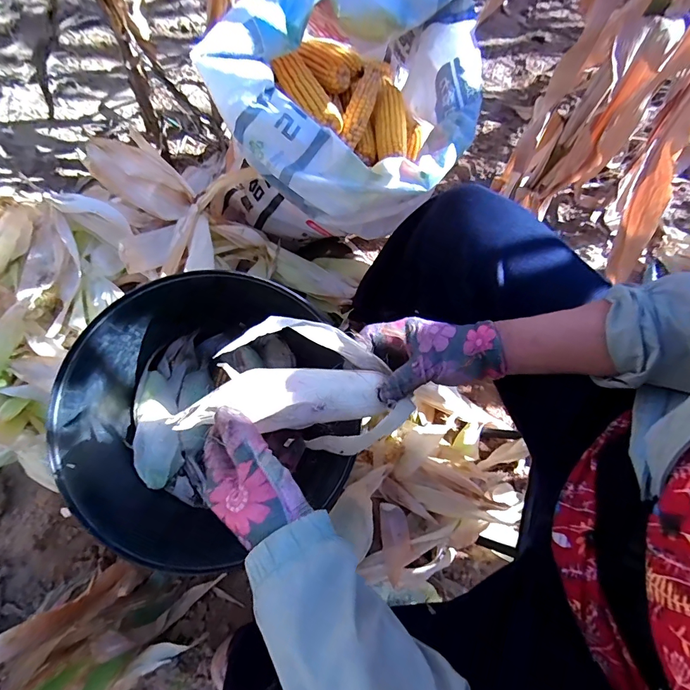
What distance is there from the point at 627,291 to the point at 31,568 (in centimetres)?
90.9

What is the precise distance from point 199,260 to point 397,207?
0.345 metres

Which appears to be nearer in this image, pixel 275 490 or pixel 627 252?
pixel 275 490

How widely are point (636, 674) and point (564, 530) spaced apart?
9.4 centimetres

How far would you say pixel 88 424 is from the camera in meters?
0.448

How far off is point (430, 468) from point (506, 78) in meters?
1.204

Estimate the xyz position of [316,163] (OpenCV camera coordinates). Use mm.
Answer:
(-37, -232, 507)

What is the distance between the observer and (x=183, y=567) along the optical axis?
38.6 cm

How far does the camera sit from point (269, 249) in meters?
0.760

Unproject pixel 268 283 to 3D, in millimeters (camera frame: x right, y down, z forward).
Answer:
(-86, -68, 442)

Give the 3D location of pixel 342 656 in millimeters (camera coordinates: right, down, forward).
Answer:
(-1, 165, 210)

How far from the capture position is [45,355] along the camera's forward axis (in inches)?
24.31

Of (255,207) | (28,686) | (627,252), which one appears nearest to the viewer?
(28,686)

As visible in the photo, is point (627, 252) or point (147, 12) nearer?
point (627, 252)

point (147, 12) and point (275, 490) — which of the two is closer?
point (275, 490)

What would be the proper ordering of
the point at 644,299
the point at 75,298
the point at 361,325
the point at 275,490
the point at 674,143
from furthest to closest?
the point at 361,325, the point at 75,298, the point at 674,143, the point at 644,299, the point at 275,490

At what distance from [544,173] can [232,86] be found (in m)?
0.476

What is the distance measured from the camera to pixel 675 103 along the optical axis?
2.644 ft

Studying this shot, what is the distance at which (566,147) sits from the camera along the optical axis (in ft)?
1.899

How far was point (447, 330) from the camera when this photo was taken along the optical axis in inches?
14.28

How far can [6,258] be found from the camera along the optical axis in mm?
663

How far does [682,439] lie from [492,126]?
3.720ft

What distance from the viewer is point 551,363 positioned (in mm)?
350
